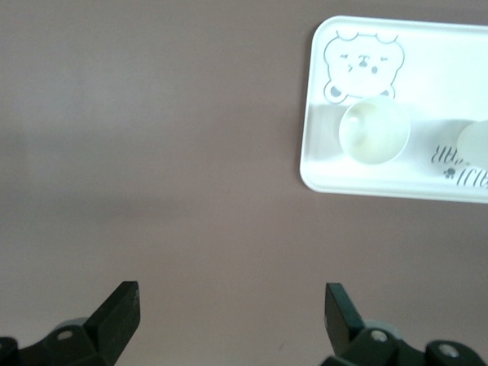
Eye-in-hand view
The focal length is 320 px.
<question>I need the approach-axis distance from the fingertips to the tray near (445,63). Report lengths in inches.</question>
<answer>Looks like 10.0in.</answer>
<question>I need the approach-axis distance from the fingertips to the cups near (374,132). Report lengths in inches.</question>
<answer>Looks like 9.9in.</answer>
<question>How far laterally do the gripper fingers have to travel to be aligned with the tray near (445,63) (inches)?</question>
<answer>10.1in to the right or so.</answer>
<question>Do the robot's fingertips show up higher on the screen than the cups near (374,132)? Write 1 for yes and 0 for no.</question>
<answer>0.</answer>
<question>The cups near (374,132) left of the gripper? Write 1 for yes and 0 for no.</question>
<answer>0</answer>
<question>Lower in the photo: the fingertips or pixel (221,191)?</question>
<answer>In the photo, the fingertips appear lower than pixel (221,191).</answer>
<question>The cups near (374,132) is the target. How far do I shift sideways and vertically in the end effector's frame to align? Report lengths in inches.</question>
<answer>The gripper should go 6.6in to the right and 4.0in up.</answer>
